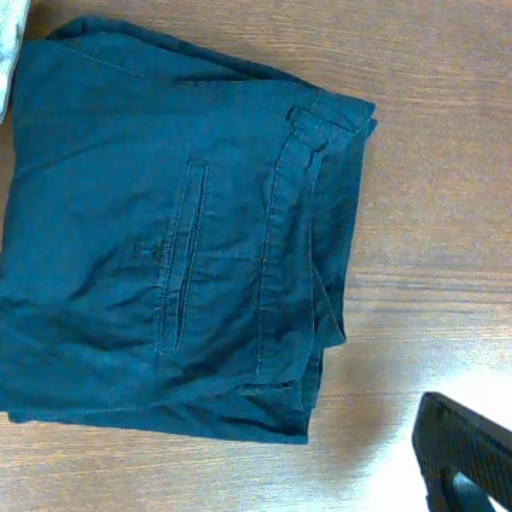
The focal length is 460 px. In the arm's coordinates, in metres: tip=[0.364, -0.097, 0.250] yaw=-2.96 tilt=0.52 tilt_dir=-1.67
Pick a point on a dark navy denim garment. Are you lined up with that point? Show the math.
Dark navy denim garment: pixel (167, 292)
Going straight down, the gripper lands at: (141, 319)
Error right in the image ≈ 0.019 m
Error up in the image ≈ 0.019 m
Image right, in the arm's axes = (cos(yaw), sin(yaw)) = (cos(-2.96), sin(-2.96)) = (-0.984, -0.181)
Image up, in the arm's axes = (-sin(yaw), cos(yaw)) = (0.181, -0.984)
Move = error right × image right + error up × image up = 0.019 × (-0.984, -0.181) + 0.019 × (0.181, -0.984) = (-0.015, -0.022) m
Target = tip + move = (0.364, -0.097) + (-0.015, -0.022) = (0.349, -0.119) m
Length of the move = √((-0.015)² + (-0.022)²) = 0.027 m
Lined up (within 0.02 m)? 0.027 ≥ 0.02, so no
